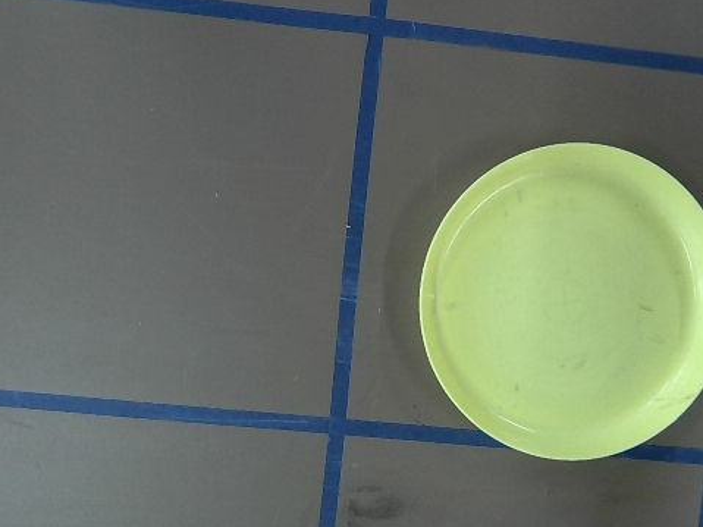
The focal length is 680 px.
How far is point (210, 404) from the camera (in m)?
0.402
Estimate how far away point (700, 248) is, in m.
0.401
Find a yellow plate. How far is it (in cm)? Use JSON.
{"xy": [576, 294], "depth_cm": 40.7}
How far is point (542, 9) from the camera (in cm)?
39.9
